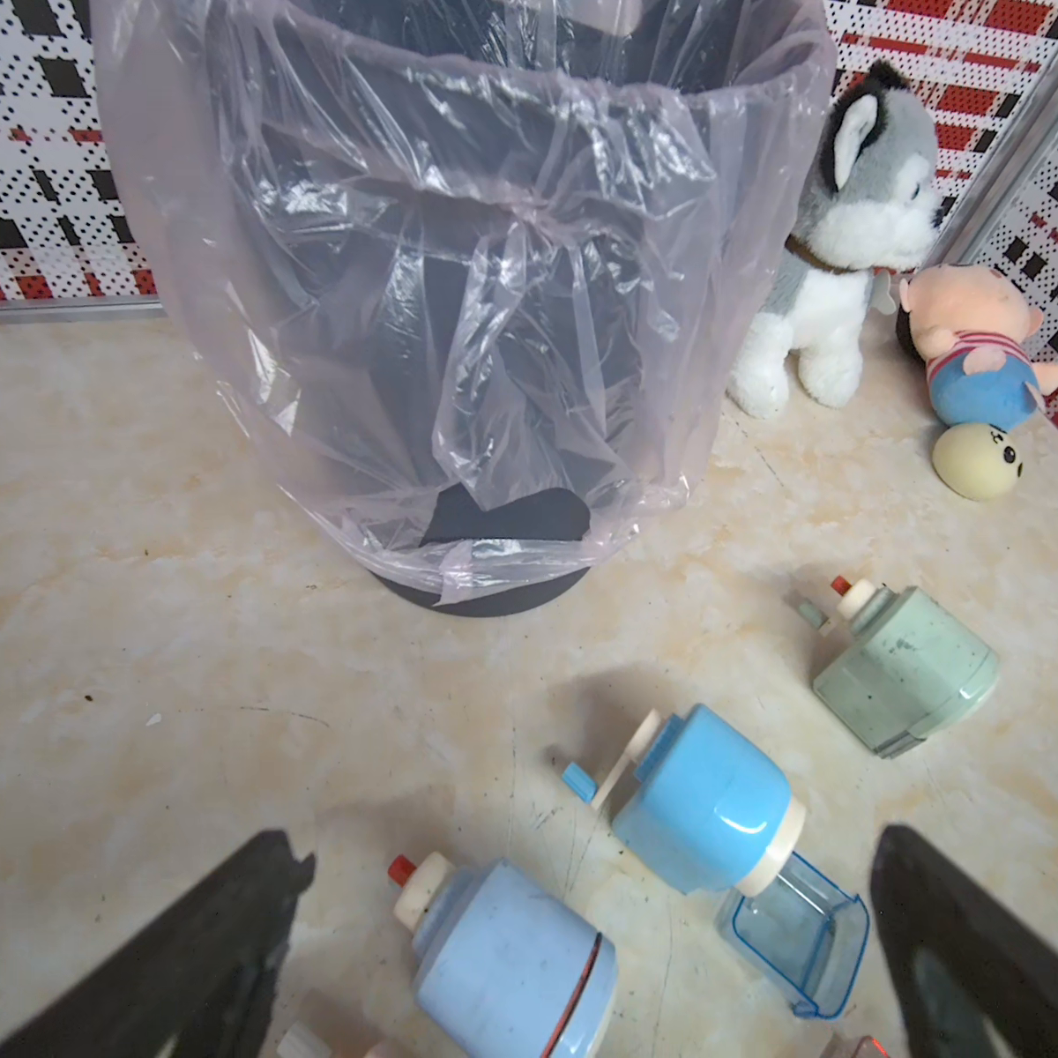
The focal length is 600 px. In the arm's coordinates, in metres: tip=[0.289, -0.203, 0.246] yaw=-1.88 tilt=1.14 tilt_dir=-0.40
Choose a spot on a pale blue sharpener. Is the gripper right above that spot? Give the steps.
Pale blue sharpener: at (511, 952)
Going straight down, the gripper lands at: (494, 948)
Gap right in the picture ≈ 0.007 m
Gap up in the picture ≈ -0.001 m
Picture right, in the arm's axes = (cos(yaw), sin(yaw)) = (cos(-1.88), sin(-1.88)) = (-0.304, -0.953)
Picture up, in the arm's axes = (-sin(yaw), cos(yaw)) = (0.953, -0.304)
Move = gap right × picture right + gap up × picture up = 0.007 × (-0.304, -0.953) + (-0.001) × (0.953, -0.304) = (-0.003, -0.006) m
Target = tip + move = (0.289, -0.203) + (-0.003, -0.006) = (0.286, -0.209) m
Distance to move = √((-0.003)² + (-0.006)²) = 0.007 m
Lined up (within 0.02 m)? 0.007 < 0.02, so yes
